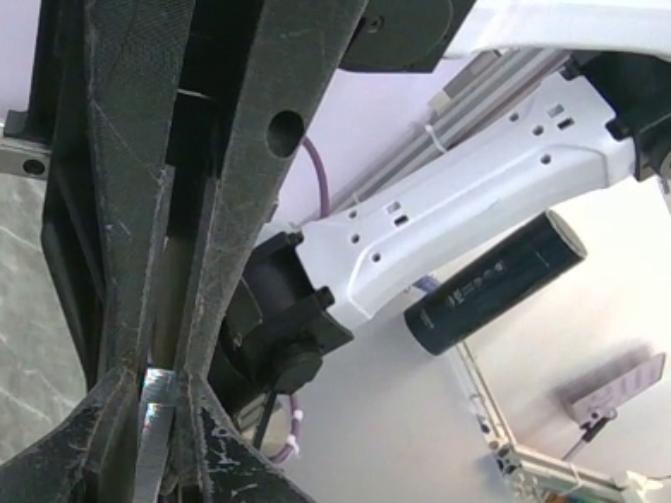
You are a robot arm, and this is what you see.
Input: Is the gap between the camera and the spot at pixel column 114, row 351 smaller than 30 centimeters?
a. Yes
b. No
Output: a
Input: distance camera the spot at pixel column 86, row 14
a. 13.6 centimeters
b. 21.0 centimeters
Output: a
Input: What depth would a depth sensor at the camera report for the spot at pixel column 108, row 407?
a. 7.2 centimeters
b. 3.0 centimeters
c. 4.7 centimeters
d. 11.1 centimeters
Output: d
Input: The spot at pixel column 371, row 84 is how far from the camera?
a. 77.7 centimeters
b. 39.5 centimeters
Output: a
Input: Can you see whether the spot at pixel column 606, row 428 or the spot at pixel column 465, row 83 is farther from the camera?
a. the spot at pixel column 606, row 428
b. the spot at pixel column 465, row 83
Output: a
Input: What's the camera's distance to the spot at pixel column 103, row 203?
a. 31.5 centimeters
b. 14.4 centimeters
c. 68.8 centimeters
Output: b
Input: What's the as-the-crow-flies distance from the spot at pixel column 114, row 351 to the spot at pixel column 465, row 83?
a. 71.4 centimeters
b. 117.5 centimeters
c. 26.4 centimeters
d. 43.4 centimeters
Output: a
